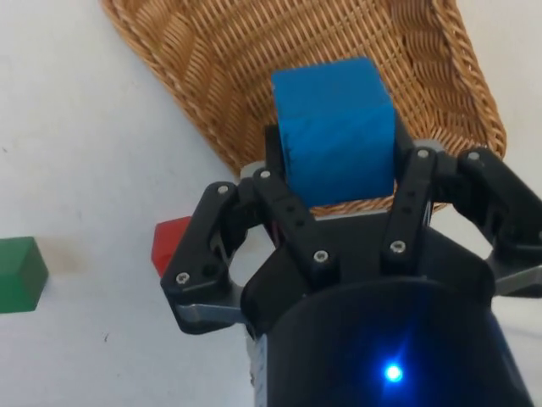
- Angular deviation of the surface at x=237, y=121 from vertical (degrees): 20
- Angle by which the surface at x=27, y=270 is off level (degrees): 88
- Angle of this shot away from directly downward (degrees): 36
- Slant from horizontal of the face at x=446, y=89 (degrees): 65
